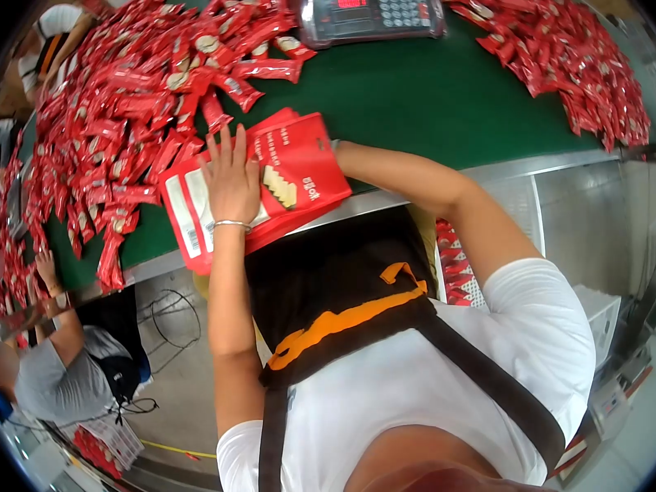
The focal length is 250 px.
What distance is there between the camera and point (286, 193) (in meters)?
0.377

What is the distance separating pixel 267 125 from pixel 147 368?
1.017 m

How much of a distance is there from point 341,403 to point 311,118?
0.360 meters

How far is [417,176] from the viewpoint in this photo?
0.326m

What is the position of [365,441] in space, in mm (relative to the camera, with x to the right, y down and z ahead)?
(29, 160, 159)

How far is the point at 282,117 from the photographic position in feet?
1.315

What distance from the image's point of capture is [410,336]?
22.1cm

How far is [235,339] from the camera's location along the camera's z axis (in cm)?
34.3

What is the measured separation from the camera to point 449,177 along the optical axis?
311mm

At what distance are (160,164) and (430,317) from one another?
541 millimetres

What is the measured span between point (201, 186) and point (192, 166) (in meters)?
0.043

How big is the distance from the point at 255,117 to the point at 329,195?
218 mm

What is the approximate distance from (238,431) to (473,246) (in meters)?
0.363

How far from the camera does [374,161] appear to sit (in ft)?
1.122

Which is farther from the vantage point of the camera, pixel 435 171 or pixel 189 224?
pixel 189 224

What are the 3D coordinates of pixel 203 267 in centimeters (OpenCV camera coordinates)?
(-23.1, 3.9, 42.6)

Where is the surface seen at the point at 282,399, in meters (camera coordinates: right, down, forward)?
(-0.050, 0.164, 0.231)

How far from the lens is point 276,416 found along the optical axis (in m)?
0.217

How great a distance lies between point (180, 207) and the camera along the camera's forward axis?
1.373ft
